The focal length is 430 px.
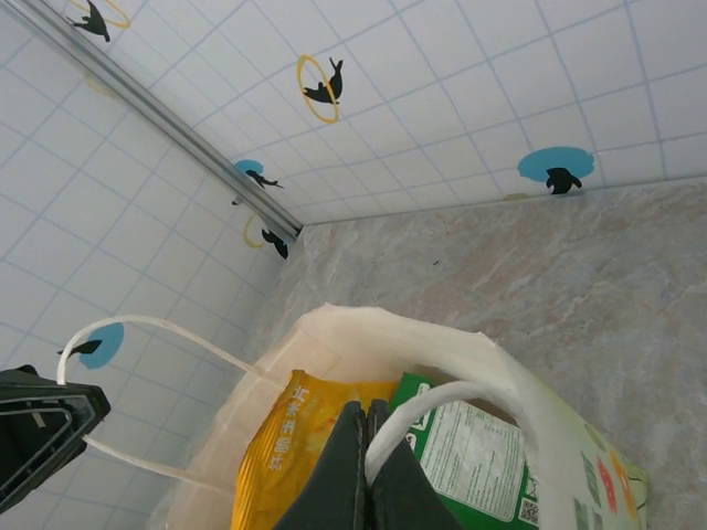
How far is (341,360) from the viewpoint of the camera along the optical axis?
10.81 inches

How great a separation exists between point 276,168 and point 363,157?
20.1 centimetres

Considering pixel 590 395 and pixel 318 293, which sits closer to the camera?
pixel 590 395

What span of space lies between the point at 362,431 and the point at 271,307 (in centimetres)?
74.9

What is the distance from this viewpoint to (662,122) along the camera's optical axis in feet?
1.385

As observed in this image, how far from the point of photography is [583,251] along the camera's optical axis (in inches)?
18.40

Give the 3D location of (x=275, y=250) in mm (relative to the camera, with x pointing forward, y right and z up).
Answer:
(938, -178, 34)

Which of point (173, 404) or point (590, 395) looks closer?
point (590, 395)

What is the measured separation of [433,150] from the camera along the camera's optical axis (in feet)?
1.927

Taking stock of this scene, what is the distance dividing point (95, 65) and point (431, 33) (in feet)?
1.794

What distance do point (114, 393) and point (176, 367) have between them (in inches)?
4.22

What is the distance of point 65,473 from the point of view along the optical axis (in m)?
0.664

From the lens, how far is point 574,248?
476 mm

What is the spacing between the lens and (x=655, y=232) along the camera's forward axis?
16.87 inches

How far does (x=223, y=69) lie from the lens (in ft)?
1.992

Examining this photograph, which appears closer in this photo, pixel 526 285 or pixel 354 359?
pixel 354 359

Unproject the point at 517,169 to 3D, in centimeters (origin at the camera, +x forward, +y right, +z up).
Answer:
(55.6, 20.6, 12.4)

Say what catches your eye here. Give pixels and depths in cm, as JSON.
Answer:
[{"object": "green snack packet", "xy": [464, 453], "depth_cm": 25.5}, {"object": "yellow-orange snack packet", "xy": [293, 443], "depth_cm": 22.1}]
